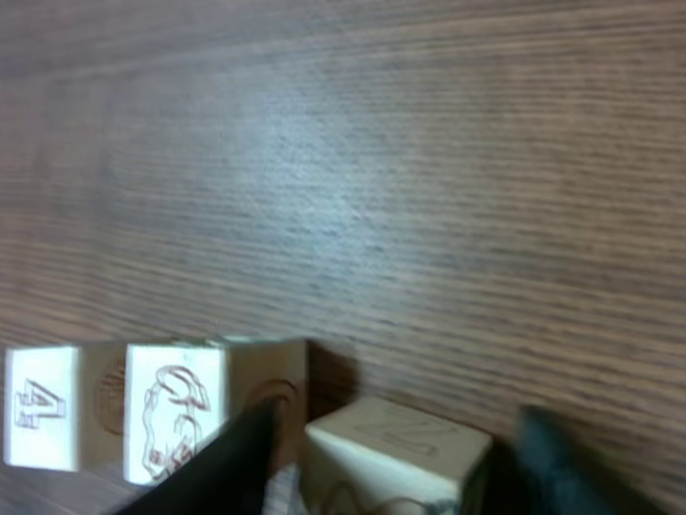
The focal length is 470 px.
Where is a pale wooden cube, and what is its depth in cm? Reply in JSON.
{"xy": [393, 459], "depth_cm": 7.9}
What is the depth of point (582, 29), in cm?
10.1
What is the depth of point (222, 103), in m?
0.140
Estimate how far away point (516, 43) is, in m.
0.106
